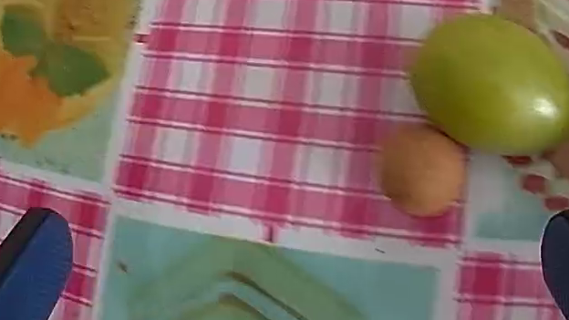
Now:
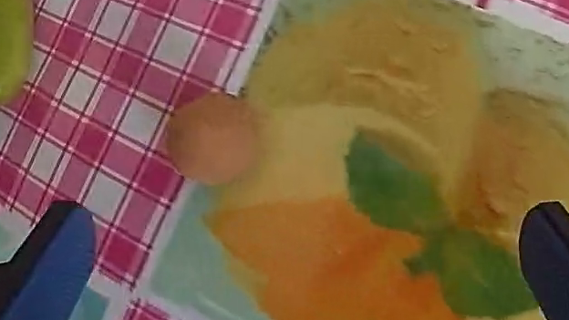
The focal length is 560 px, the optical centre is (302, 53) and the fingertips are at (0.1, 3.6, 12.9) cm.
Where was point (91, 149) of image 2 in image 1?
out of view
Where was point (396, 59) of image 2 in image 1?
out of view
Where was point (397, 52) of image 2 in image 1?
out of view
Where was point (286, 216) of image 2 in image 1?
out of view
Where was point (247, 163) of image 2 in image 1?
out of view
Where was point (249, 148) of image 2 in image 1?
out of view
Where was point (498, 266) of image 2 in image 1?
[76, 59]
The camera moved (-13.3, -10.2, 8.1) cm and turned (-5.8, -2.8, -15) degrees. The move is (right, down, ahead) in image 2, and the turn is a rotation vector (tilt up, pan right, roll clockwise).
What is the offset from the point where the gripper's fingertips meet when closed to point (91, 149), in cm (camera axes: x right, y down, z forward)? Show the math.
Same point in image 1: out of view, so can't triangulate
Depth ~ 17.3 cm
Right of the camera ~ -6.9 cm
Down from the camera ~ 3.1 cm
Offset = (right, down, depth) - fingertips = (-6.9, 3.1, 17.3) - (0.1, 3.6, 12.9) = (-7.0, -0.5, 4.4) cm
Is that point where the fingertips would close? no
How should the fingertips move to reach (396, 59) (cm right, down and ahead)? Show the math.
Same point in image 1: out of view, so can't triangulate
Depth ~ 16.5 cm
Right of the camera = (x - centre x) * depth / focal length = (396 - 302) * 16.5 / 560 = 2.8 cm
Down from the camera = (y - centre y) * depth / focal length = (59 - 53) * 16.5 / 560 = 0.2 cm
Offset = (right, down, depth) - fingertips = (2.8, 0.2, 16.5) - (0.1, 3.6, 12.9) = (2.7, -3.4, 3.6) cm
Is that point where the fingertips would close? no
